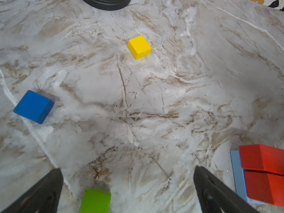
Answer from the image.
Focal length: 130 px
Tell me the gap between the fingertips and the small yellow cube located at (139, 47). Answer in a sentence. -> The separation between the fingertips and the small yellow cube located at (139, 47) measures 7.5 inches.
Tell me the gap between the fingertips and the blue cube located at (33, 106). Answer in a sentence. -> The separation between the fingertips and the blue cube located at (33, 106) measures 5.5 inches.
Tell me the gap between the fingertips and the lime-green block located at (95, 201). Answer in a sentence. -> The separation between the fingertips and the lime-green block located at (95, 201) measures 3.0 inches.
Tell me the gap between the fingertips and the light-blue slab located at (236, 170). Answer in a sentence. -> The separation between the fingertips and the light-blue slab located at (236, 170) measures 7.4 inches.
